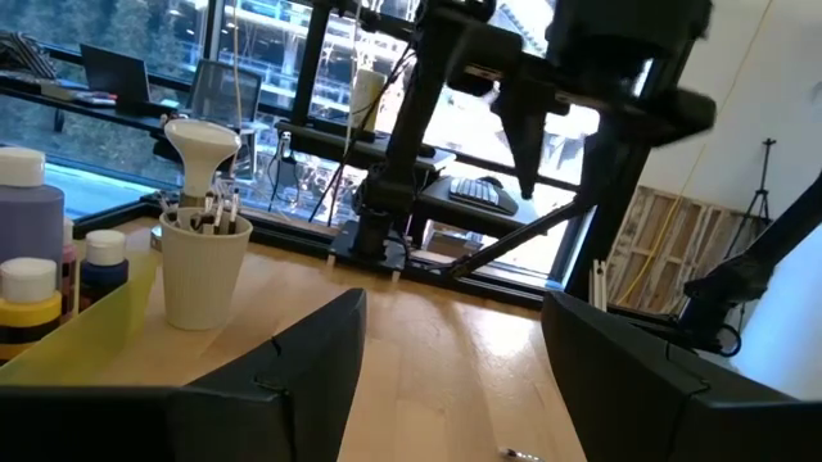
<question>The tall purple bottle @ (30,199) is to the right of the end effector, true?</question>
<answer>No.</answer>
